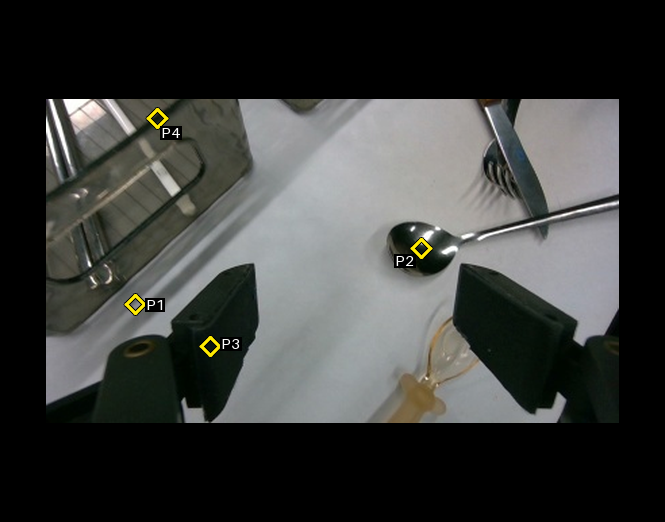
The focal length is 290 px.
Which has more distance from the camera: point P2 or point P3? point P2
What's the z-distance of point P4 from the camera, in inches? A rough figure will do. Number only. 4
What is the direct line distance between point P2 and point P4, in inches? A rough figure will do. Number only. 6
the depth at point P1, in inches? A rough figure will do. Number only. 6
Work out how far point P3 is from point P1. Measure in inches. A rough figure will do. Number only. 5
